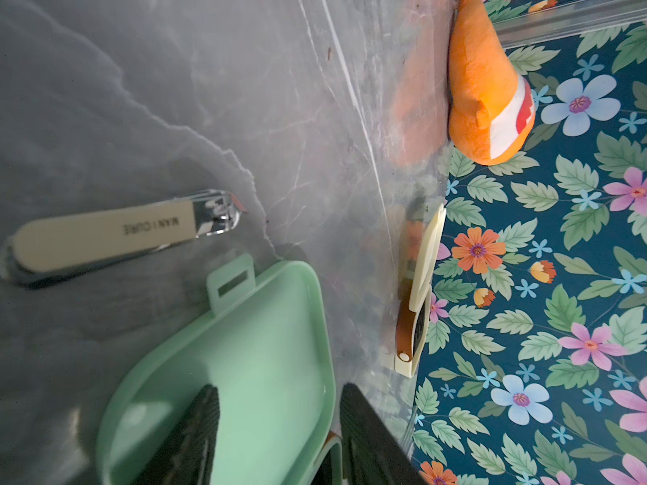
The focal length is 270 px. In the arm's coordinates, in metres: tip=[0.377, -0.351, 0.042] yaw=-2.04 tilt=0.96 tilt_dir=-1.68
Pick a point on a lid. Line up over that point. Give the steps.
Lid: pixel (245, 356)
Going straight down, the gripper lands at: (234, 370)
Gap right in the image: about 0.006 m
Gap up in the image: about 0.003 m
Image right, in the arm's axes = (cos(yaw), sin(yaw)) = (cos(-2.04), sin(-2.04)) = (-0.452, -0.892)
Image up, in the arm's axes = (-sin(yaw), cos(yaw)) = (0.892, -0.452)
Move = gap right * image right + gap up * image up = 0.006 * (-0.452, -0.892) + 0.003 * (0.892, -0.452) = (0.000, -0.007) m
New position = tip + move = (0.377, -0.351) + (0.000, -0.007) = (0.377, -0.358) m
Distance to move = sqrt(0.000^2 + (-0.007)^2) = 0.007 m
Lined up before the move (within 0.02 m)? 0.007 < 0.02, so yes
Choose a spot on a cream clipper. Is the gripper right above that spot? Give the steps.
Cream clipper: pixel (106, 235)
Going straight down, the gripper lands at: (234, 370)
Gap right in the image: about -0.041 m
Gap up in the image: about 0.058 m
Image right, in the arm's axes = (cos(yaw), sin(yaw)) = (cos(-2.04), sin(-2.04)) = (-0.452, -0.892)
Image up, in the arm's axes = (-sin(yaw), cos(yaw)) = (0.892, -0.452)
Move = gap right * image right + gap up * image up = -0.041 * (-0.452, -0.892) + 0.058 * (0.892, -0.452) = (0.070, 0.010) m
New position = tip + move = (0.377, -0.351) + (0.070, 0.010) = (0.447, -0.341) m
Distance to move = sqrt(0.070^2 + 0.010^2) = 0.071 m
Lined up (within 0.02 m)? 0.071 >= 0.02, so no
